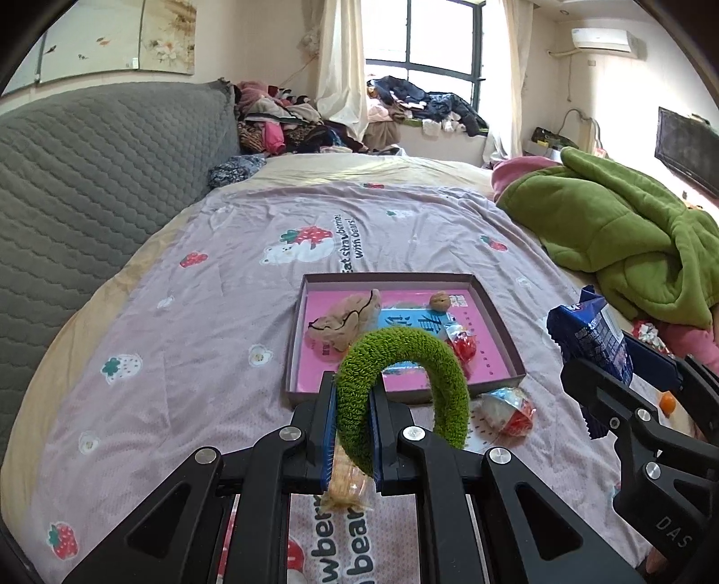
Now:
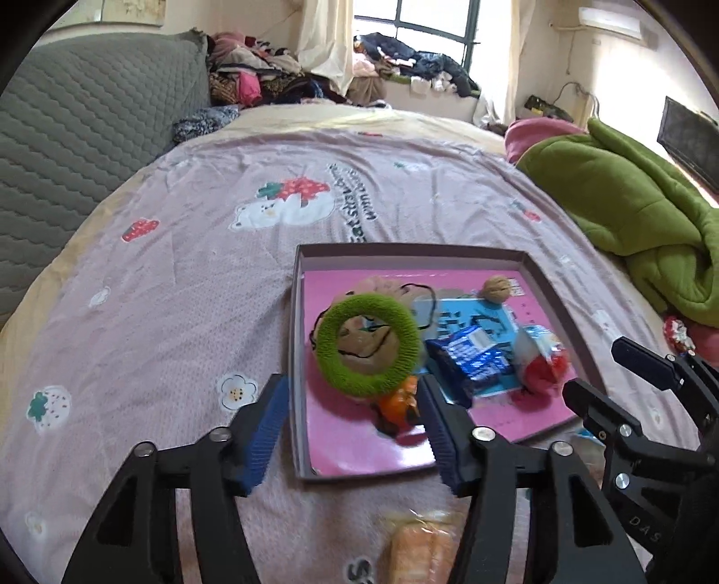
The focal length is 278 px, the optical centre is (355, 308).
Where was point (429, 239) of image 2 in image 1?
[400, 269]
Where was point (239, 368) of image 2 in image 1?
[262, 342]
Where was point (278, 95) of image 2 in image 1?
[300, 143]
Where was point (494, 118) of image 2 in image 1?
[502, 154]
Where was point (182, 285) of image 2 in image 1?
[228, 297]
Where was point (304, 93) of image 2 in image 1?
[323, 141]
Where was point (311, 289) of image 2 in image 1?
[311, 302]
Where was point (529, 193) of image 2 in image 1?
[502, 227]
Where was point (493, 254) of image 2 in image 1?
[447, 278]
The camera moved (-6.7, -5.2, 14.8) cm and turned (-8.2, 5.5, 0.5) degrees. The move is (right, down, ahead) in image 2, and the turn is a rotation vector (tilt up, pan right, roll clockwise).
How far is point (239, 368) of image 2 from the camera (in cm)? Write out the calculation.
Match in image 1: (262, 342)
Lens distortion: too large to triangulate
Depth: about 21.4 cm
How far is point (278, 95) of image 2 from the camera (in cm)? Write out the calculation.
Match in image 1: (300, 143)
Lens distortion: too large to triangulate
Depth: about 123.4 cm
